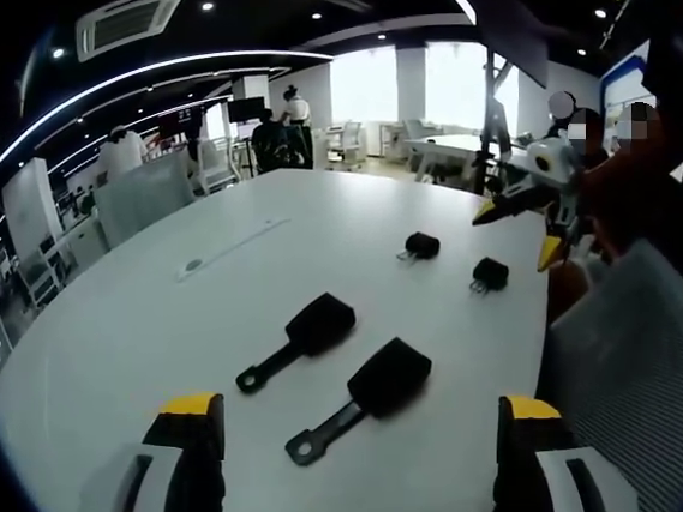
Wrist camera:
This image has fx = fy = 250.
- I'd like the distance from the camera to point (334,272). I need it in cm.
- 40.8 centimeters.
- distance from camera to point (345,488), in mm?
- 148 millimeters.
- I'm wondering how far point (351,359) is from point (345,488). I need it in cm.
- 14.4 centimeters.
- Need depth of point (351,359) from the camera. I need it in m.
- 0.267 meters.
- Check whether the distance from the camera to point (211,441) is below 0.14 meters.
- Yes.
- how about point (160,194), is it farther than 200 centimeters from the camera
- No.
